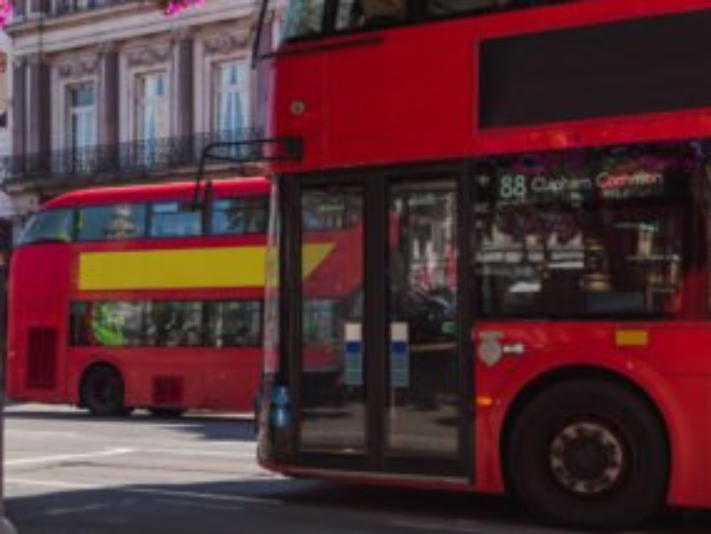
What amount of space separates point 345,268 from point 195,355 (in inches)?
416

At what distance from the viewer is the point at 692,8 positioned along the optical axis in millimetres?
8418

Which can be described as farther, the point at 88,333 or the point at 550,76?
the point at 88,333

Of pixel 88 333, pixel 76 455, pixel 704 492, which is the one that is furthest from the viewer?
pixel 88 333

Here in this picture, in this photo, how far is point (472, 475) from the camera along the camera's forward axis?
9.11 m

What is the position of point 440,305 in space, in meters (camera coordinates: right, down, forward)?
(0.59, 0.27, 9.25)

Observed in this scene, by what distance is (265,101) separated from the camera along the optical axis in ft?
33.3

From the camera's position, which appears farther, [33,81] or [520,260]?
[33,81]

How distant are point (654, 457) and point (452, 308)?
1.65m

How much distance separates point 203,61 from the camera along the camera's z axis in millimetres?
33799

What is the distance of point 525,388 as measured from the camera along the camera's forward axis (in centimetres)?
903

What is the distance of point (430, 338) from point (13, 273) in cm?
1376

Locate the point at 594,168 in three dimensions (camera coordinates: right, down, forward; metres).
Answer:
(1.58, -0.66, 8.75)

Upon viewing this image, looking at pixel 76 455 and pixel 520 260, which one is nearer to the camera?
pixel 520 260

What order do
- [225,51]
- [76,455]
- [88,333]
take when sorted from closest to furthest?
1. [76,455]
2. [88,333]
3. [225,51]

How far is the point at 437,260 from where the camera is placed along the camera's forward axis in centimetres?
932

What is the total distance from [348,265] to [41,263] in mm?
12629

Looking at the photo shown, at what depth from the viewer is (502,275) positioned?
907 centimetres

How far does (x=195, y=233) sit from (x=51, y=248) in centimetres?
294

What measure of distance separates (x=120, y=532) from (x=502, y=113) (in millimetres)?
3851

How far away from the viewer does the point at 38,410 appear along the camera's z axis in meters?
22.8

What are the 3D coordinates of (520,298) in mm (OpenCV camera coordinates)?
(1116, 206, 9012)

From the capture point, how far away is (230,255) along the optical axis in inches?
763
